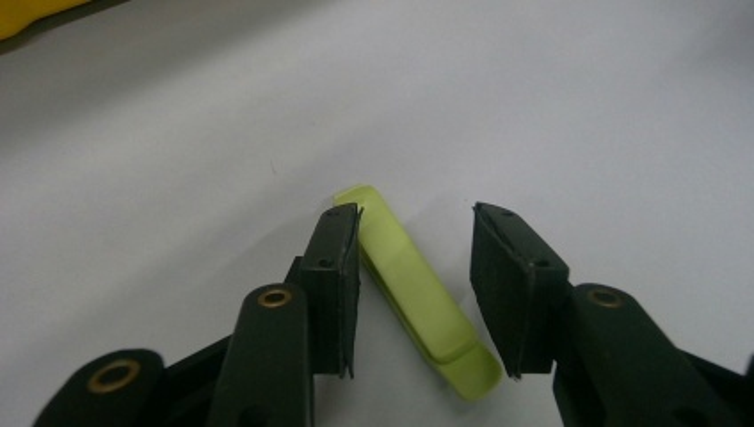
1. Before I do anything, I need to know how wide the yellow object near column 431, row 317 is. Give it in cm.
Approximately 1.4 cm.
